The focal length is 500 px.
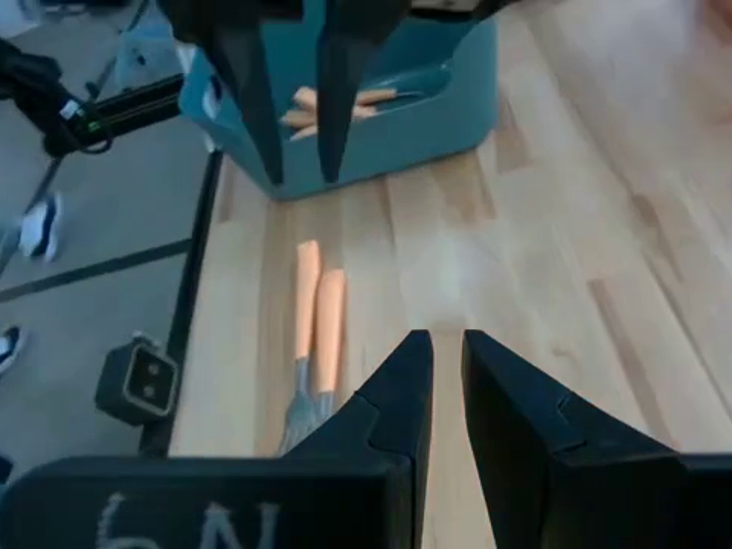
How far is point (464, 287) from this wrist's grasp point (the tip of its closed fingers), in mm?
263

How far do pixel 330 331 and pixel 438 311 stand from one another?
8.1 centimetres

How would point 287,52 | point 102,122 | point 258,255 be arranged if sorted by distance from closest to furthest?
point 258,255 < point 287,52 < point 102,122

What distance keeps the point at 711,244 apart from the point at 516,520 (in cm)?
32.8

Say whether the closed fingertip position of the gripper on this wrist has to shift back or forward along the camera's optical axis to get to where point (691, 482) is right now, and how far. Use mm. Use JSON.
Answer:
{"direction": "back", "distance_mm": 73}

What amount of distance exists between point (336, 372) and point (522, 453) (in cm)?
29.3

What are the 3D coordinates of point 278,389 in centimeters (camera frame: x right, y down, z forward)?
(-6.3, 8.3, 36.7)

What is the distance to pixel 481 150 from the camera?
1.464ft

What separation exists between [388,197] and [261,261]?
0.13 metres

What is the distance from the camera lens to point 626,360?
0.29m

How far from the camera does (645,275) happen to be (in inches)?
12.60

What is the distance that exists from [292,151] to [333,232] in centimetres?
7.7

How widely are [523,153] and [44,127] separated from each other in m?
0.62

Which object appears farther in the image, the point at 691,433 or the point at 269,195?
the point at 269,195

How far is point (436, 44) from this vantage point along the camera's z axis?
20.45 inches

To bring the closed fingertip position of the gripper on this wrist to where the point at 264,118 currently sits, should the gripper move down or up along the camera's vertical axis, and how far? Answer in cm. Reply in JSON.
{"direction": "up", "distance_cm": 7.6}

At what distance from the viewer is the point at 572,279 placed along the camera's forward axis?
33.7 cm

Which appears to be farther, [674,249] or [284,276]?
[284,276]

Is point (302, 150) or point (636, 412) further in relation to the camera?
point (302, 150)

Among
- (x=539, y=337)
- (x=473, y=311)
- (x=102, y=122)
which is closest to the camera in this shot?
(x=539, y=337)

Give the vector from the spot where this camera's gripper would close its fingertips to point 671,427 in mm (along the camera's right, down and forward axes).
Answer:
(151, 68, 154)

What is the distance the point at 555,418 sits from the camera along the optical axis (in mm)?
66

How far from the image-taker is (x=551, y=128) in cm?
43.2

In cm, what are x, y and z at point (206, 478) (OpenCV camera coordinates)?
(-1.1, 1.4, 3.6)

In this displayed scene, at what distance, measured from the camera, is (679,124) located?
38.5 cm

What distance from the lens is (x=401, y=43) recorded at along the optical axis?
52.4cm

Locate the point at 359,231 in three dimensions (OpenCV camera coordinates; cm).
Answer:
(-0.5, -3.8, 43.7)
